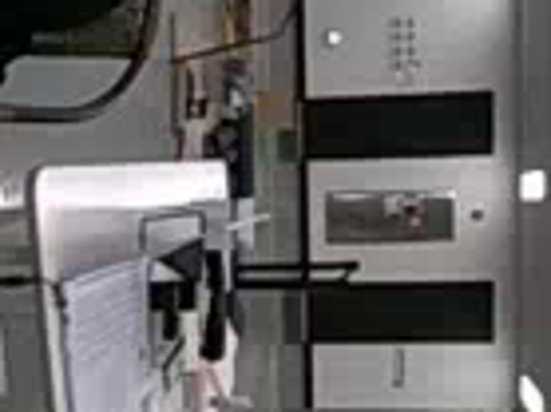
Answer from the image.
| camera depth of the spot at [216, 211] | 61.6 in |
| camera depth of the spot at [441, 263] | 360.6 in |
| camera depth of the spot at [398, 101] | 359.8 in |
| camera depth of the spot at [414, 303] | 361.6 in |
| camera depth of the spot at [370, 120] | 359.9 in |
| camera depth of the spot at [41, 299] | 42.3 in |
